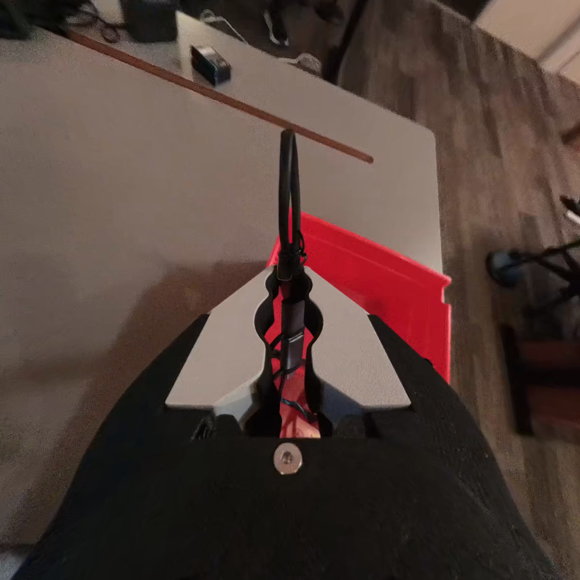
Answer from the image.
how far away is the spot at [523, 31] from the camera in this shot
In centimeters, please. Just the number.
262.9

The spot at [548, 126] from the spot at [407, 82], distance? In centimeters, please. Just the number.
167.5

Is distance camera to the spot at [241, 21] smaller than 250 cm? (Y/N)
Y

